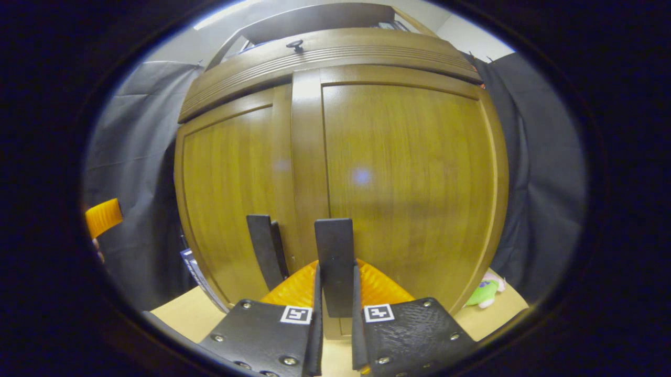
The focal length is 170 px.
From where this photo was taken, how far away is the point at (x=471, y=198), in mm?
Answer:
146 mm
From where this photo was taken, how far away is the point at (x=347, y=80), in mm?
Answer:
138 mm
From where this photo was taken, how far away is the point at (x=217, y=112), in mm?
Answer:
186 mm
